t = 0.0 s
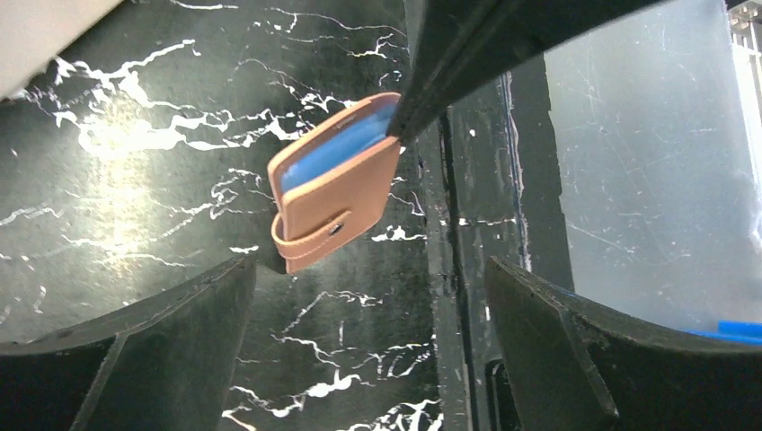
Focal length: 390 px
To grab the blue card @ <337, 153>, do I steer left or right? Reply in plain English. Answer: Relative to the end effector, the blue card @ <337, 153> falls on the left.
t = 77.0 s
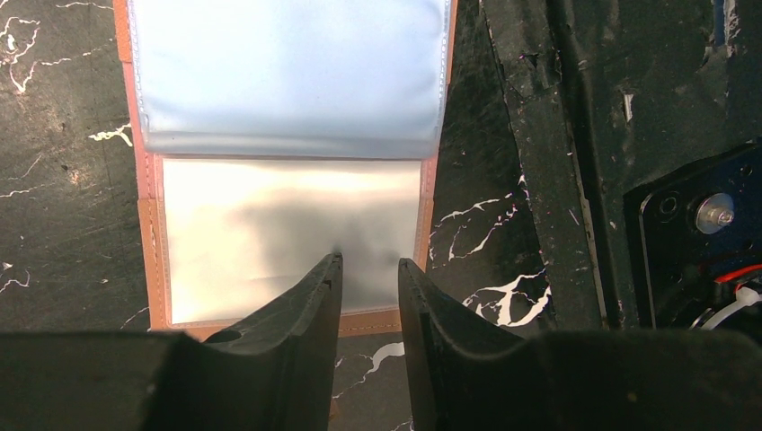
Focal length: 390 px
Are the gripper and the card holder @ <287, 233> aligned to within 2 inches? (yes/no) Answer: yes
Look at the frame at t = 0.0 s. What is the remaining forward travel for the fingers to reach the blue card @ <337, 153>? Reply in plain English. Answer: Moving straight along its axis, the tool tip reaches the level of the blue card @ <337, 153> after 2.0 inches.
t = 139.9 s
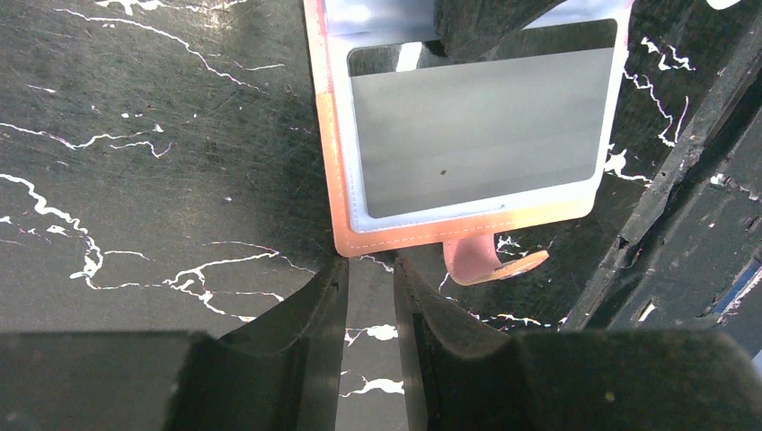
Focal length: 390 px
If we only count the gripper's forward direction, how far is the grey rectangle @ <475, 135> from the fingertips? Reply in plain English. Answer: The fingertips would draw level with the grey rectangle @ <475, 135> after a forward move of 0.9 inches.
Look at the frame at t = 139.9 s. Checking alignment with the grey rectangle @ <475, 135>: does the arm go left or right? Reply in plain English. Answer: Relative to my fingers, the grey rectangle @ <475, 135> is on my right.
